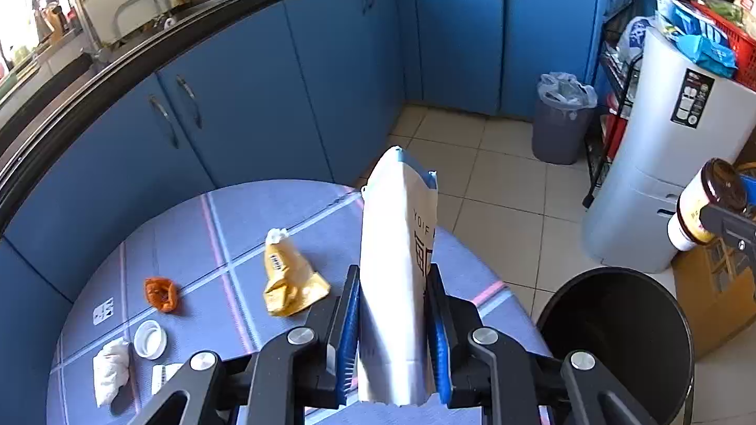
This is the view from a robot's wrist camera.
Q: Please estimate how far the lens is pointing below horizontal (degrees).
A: 48°
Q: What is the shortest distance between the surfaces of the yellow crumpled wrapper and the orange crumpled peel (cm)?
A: 10.4 cm
